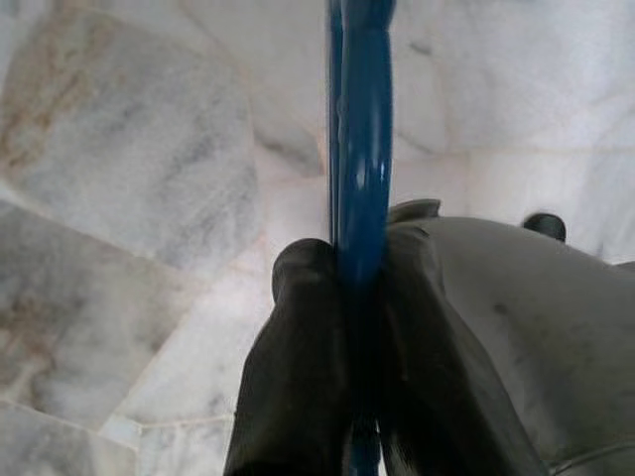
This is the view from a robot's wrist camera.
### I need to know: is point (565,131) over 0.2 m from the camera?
Yes.

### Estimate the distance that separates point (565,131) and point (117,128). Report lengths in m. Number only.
0.668

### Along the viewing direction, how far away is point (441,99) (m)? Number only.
0.581

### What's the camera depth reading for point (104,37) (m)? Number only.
0.576

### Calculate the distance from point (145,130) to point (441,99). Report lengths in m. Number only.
0.442

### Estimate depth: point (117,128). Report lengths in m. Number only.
0.597

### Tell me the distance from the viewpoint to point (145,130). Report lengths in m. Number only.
0.597

